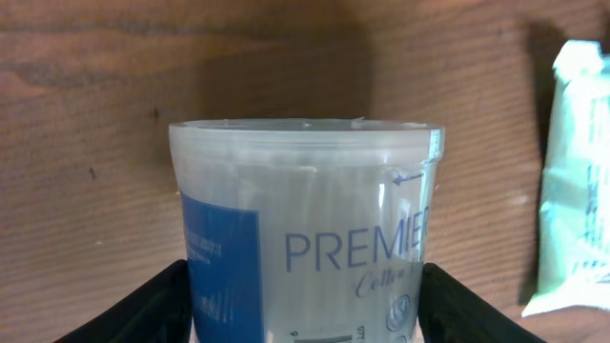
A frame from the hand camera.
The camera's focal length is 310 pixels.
**What's the left-right separation from the fingertips to the crinkled white packet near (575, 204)?**
right 13.2cm

**Tell me how much farther the gripper must advance to line up with the crinkled white packet.**
5.8cm

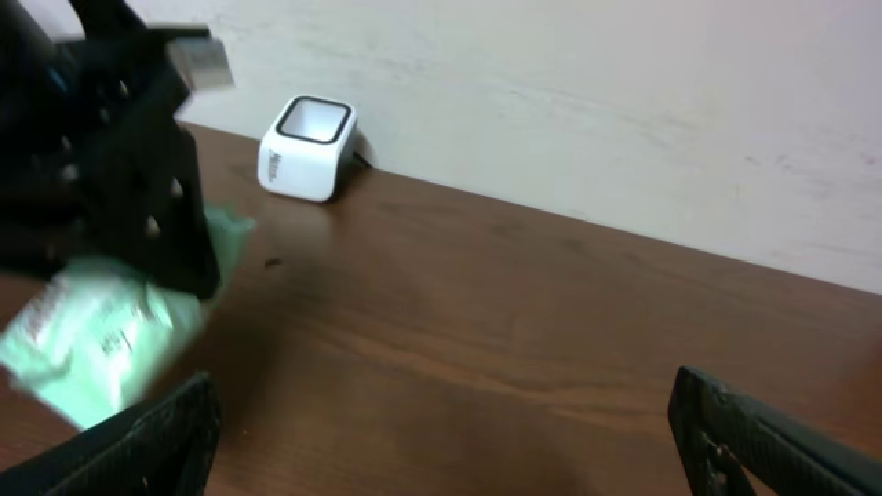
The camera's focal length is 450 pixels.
**What's the left-right separation from the fingertips to the long green plastic packet?**
left 13.1cm

**Tell me how much farther the gripper must advance to line up with the long green plastic packet.**
6.9cm

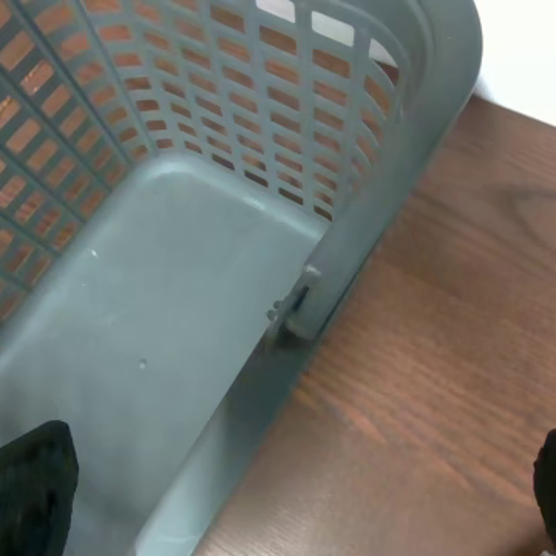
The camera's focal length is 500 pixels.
**What's the left-right separation from the fingertips to the grey basket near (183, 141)?**
left 11.5cm

**Tell me how much farther the gripper must advance to line up with the grey basket.**
38.2cm

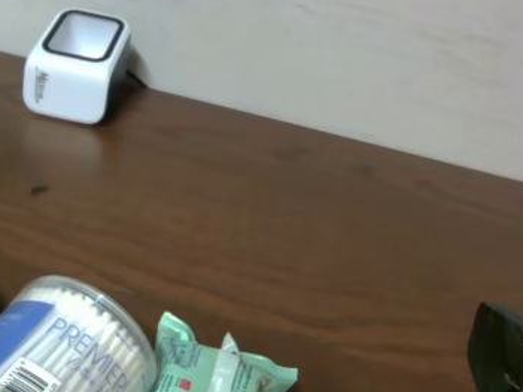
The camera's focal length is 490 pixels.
**What's the left-right separation from the fingertips to the white cube scanner?**
left 14.7cm

**Tell me how much farther the gripper must advance to line up with the white cube scanner.**
41.3cm

